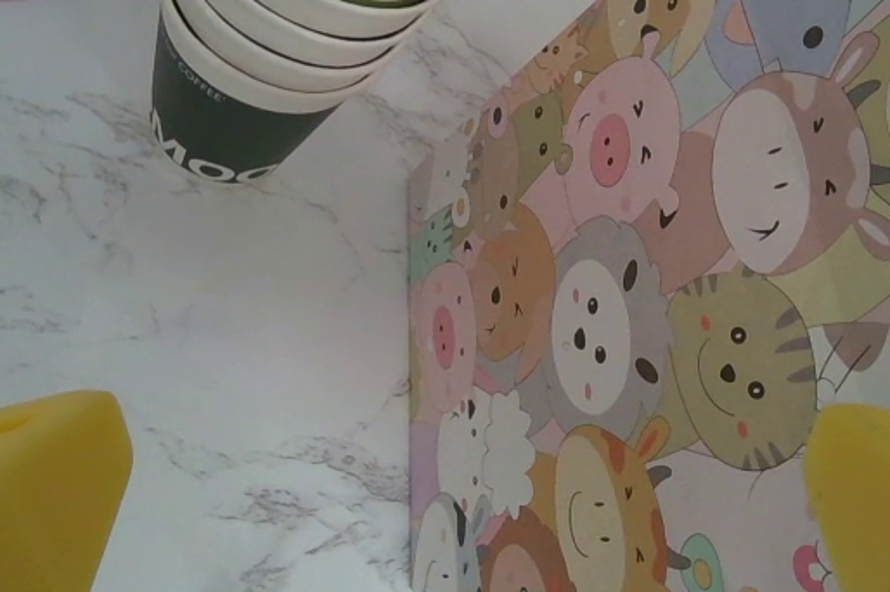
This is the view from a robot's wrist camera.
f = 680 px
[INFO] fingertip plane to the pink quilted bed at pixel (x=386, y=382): no pink quilted bed in this image
